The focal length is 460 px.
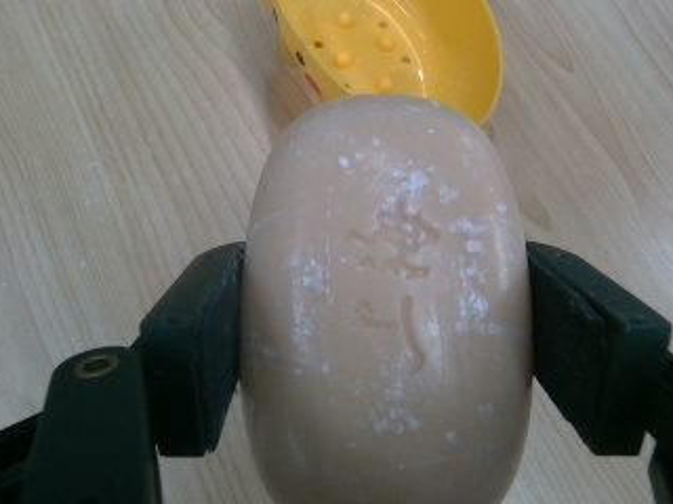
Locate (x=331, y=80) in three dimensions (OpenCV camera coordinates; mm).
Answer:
(-2, -59, 157)

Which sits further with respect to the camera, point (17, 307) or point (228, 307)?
point (17, 307)

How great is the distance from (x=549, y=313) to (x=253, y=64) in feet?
0.62

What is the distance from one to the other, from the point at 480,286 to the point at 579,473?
149mm

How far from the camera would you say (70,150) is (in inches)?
7.79

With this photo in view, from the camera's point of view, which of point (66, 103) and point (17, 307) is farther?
point (66, 103)

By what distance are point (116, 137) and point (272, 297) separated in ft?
0.52

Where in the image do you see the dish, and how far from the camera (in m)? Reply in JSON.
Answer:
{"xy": [406, 49], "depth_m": 0.202}

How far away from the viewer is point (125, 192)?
0.640 ft

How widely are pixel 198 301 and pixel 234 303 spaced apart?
13mm

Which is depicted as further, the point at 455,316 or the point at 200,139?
the point at 200,139

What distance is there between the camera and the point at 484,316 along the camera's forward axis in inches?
3.03

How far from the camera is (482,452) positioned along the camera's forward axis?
7.4cm

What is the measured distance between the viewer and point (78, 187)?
0.635 ft

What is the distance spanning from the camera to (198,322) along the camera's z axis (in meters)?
0.07

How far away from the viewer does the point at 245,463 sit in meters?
0.17

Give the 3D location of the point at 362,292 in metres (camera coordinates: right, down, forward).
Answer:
(0.004, 0.007, 0.076)

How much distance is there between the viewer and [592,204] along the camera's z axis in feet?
0.70
